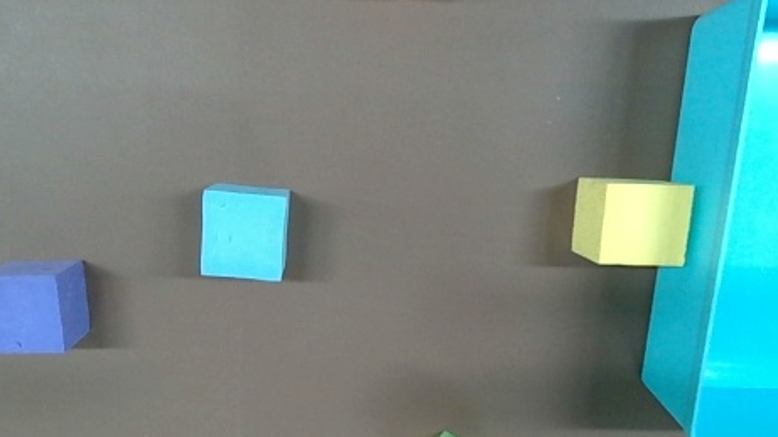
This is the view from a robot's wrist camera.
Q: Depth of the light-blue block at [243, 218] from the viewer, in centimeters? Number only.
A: 47.0
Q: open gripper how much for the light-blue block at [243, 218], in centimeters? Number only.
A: 5.9
